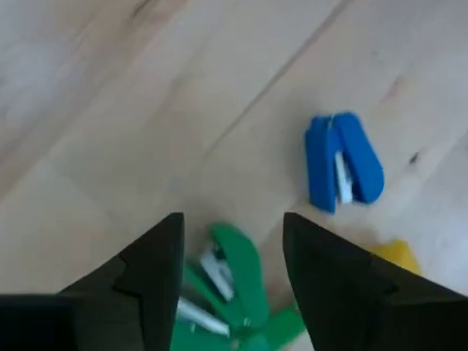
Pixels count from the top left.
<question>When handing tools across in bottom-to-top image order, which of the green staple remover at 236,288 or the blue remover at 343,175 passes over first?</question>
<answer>The green staple remover</answer>
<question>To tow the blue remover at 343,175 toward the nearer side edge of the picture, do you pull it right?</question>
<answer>Yes</answer>
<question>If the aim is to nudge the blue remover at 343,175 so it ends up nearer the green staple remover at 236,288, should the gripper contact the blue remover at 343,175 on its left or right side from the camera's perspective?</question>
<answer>Right</answer>
